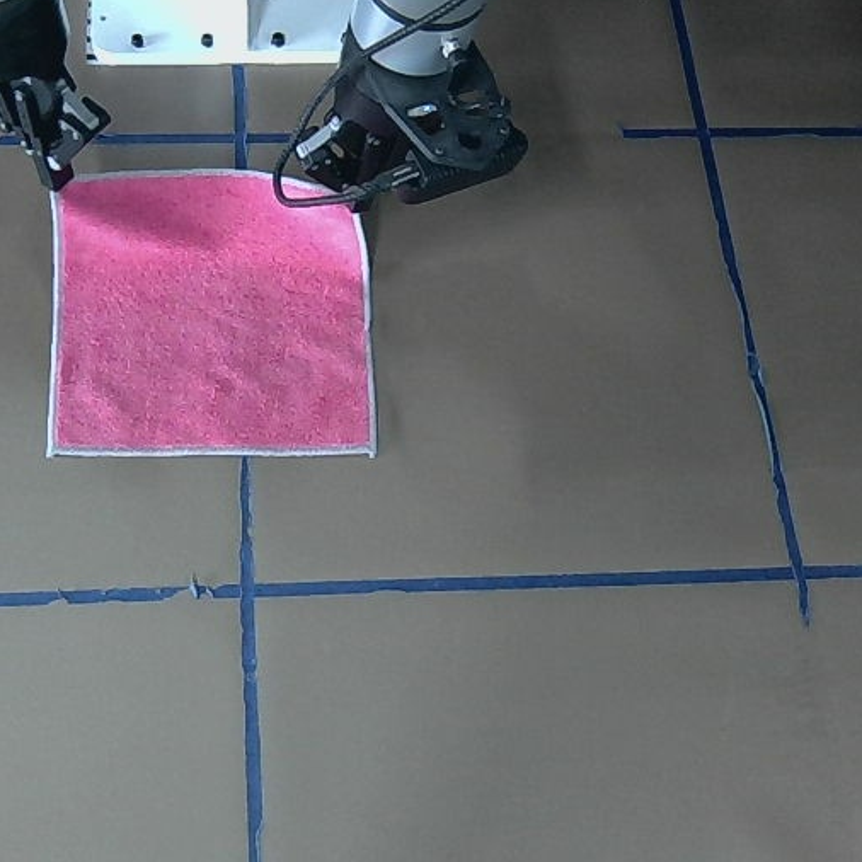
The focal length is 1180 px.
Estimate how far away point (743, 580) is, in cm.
85.3
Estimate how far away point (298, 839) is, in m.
0.768
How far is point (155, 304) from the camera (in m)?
0.925
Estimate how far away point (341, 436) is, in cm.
88.1
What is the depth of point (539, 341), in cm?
92.6
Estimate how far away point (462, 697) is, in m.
0.810
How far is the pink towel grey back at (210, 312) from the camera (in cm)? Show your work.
True size ≈ 24.9 cm
Opposite edges: (51, 312), (370, 312)
Size in the image = 370 - 51 = 319 px
Distance from the camera = focal length · true size / size in the image = 1180 · 24.9 / 319 = 92.1 cm
